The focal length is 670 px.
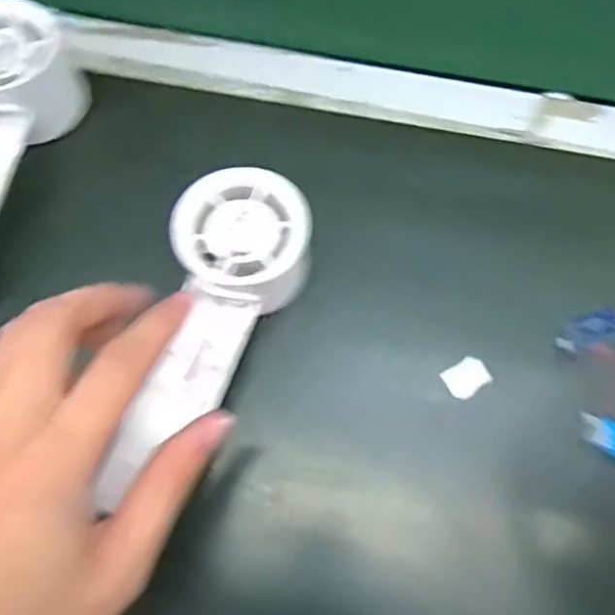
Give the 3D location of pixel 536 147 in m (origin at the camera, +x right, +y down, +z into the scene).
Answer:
(0.132, -0.093, 0.374)

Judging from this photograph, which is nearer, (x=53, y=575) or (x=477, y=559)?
(x=53, y=575)

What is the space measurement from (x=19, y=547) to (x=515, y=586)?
26.8cm

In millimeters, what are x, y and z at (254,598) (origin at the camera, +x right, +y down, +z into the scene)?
(-27, 149, 372)

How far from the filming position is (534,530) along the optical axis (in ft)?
1.255

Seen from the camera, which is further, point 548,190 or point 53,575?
point 548,190

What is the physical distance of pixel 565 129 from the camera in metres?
0.379

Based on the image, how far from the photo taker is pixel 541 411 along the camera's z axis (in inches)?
15.22

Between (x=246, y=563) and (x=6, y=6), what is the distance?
1.034 feet

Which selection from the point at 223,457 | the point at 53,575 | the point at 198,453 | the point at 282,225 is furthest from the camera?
the point at 223,457

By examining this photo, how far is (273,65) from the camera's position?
409mm

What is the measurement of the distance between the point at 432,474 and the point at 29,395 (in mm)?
235

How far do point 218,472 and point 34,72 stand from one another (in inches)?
8.90

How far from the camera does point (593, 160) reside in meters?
0.368

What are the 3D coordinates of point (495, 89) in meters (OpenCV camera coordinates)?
(0.116, -0.134, 0.395)

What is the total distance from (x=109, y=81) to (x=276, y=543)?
0.891ft

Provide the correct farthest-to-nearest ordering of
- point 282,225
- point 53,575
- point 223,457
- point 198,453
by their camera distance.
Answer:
point 223,457
point 282,225
point 198,453
point 53,575

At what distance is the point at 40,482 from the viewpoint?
221 millimetres

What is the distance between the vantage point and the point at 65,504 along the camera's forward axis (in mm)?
226

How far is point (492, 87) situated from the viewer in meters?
0.394

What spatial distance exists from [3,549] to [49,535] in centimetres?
1.3

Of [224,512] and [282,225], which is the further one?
[224,512]

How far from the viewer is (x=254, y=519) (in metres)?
0.373
